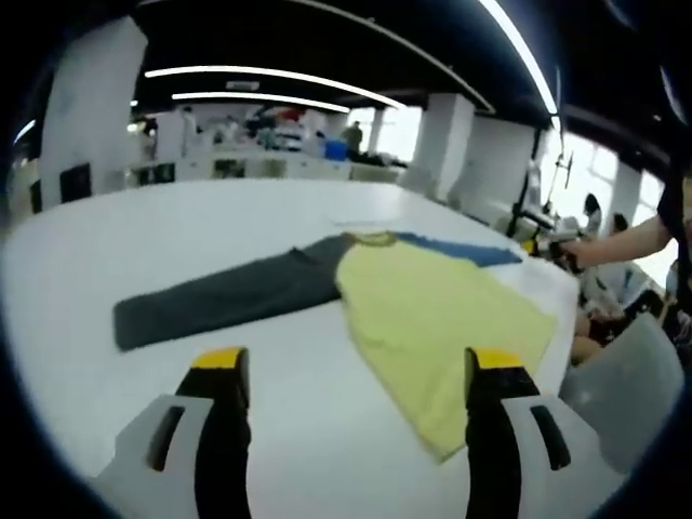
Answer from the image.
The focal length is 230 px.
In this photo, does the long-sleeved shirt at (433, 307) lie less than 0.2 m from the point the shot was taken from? no
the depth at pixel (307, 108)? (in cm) 534.3 cm from the camera.
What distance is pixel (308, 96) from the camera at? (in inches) Around 203.8 in.
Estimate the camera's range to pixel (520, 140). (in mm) The depth is 3409 mm.
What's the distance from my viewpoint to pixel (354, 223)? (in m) 0.601 m or so.
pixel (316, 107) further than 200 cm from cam yes
